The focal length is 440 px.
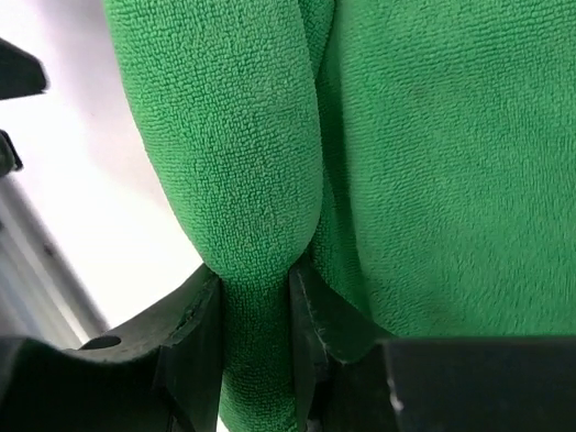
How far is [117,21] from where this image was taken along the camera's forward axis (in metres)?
0.094

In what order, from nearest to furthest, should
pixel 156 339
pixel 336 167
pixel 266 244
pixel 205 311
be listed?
pixel 156 339 < pixel 205 311 < pixel 266 244 < pixel 336 167

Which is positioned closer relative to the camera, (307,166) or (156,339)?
(156,339)

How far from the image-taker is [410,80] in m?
0.121

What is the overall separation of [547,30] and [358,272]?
3.39 inches

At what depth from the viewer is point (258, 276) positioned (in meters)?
0.118

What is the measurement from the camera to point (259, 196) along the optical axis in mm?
110

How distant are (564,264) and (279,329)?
81mm

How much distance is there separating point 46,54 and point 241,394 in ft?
0.728

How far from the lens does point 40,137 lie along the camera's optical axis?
0.884 ft

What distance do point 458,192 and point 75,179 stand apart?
22.4cm

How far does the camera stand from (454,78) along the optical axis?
0.117m

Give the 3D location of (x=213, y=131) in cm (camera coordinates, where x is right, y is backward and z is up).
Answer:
(-1.8, -10.3, 2.0)

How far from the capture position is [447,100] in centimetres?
12.0

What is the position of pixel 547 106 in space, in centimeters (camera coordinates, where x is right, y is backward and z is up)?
(6.7, -11.2, 2.8)

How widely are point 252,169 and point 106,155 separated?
0.523ft

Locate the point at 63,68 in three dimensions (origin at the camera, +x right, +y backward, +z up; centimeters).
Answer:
(-12.6, -23.5, 8.3)

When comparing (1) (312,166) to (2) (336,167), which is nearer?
(1) (312,166)

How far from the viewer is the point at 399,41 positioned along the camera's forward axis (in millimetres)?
118

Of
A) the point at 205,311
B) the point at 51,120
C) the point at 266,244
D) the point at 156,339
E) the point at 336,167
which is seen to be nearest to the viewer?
the point at 156,339

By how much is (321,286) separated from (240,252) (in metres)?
0.024

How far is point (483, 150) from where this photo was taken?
120 mm

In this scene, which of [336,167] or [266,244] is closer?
[266,244]
